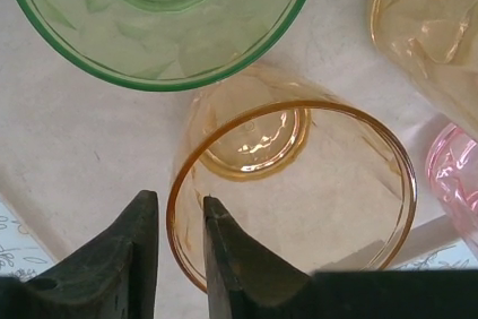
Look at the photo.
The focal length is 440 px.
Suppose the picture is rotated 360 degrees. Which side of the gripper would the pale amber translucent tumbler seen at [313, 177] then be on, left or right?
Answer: Right
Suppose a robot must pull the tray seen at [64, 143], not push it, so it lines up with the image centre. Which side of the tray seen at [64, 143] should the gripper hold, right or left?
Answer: Right
